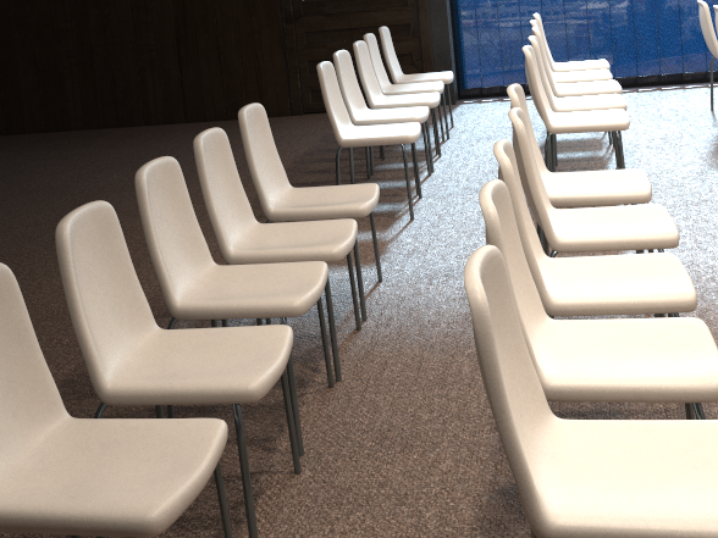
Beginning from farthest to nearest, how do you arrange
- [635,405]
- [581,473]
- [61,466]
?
[635,405]
[61,466]
[581,473]

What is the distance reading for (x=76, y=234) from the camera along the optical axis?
2.93 m

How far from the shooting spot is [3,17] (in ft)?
34.2

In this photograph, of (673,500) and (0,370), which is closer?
(673,500)

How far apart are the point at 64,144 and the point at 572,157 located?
4.97m

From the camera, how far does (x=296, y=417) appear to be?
3.45m

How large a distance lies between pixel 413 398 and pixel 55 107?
7825 mm

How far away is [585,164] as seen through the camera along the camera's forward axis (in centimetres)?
700

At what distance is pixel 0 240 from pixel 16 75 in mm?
4629

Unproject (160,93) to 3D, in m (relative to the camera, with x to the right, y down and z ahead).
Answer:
(-1.95, -1.71, 10.39)

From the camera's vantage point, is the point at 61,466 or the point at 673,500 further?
the point at 61,466

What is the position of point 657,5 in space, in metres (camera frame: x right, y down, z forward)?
(2.73, -2.38, 9.55)

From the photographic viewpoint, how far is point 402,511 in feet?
10.2

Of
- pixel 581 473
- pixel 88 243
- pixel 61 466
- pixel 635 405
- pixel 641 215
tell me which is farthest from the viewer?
pixel 641 215

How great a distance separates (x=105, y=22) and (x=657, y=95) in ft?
17.3

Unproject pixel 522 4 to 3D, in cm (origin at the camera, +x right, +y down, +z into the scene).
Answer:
(153, -244, 975)

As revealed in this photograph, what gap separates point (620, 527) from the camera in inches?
80.3

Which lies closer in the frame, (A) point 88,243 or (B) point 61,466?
(B) point 61,466

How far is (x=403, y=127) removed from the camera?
6.28 meters

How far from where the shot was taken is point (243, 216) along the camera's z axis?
169 inches

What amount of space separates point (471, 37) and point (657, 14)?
171 centimetres

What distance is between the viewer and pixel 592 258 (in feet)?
11.5

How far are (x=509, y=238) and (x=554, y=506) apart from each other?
37.1 inches
